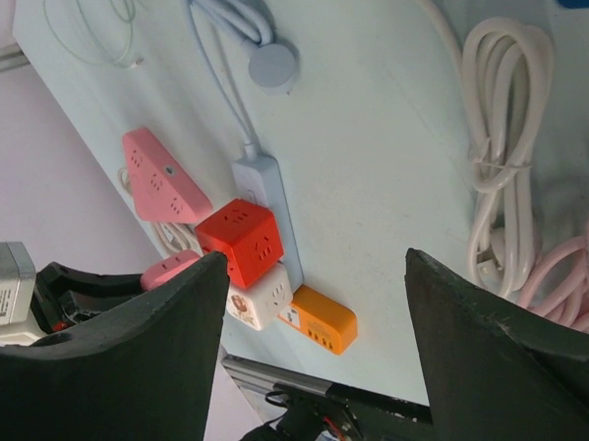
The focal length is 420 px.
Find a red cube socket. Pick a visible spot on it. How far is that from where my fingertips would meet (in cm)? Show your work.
Where the fingertips would meet: at (316, 255), depth ≈ 14.9 cm
Red cube socket: at (237, 232), depth ≈ 40.2 cm
Ahead = object depth - fingertip depth = 40.2 - 14.9 = 25.3 cm
Right of the fingertips ≈ -7.6 cm
Down from the fingertips ≈ 0.7 cm
Total distance = √(ahead² + right² + down²) = √(25.3² + (-7.6)² + 0.7²) = 26.4 cm
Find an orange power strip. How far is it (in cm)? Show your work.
Pixel: (316, 315)
Edge pixels: (292, 299), (353, 340)
Apparent size = √((353 - 292)² + (340 - 299)²) = 73 px
Actual size ≈ 8.3 cm
Distance = focal length · actual size / apparent size = 420 · 8.3 / 73 = 47.8 cm
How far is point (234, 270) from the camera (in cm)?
41.1
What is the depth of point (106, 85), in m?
0.58
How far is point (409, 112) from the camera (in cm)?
29.4
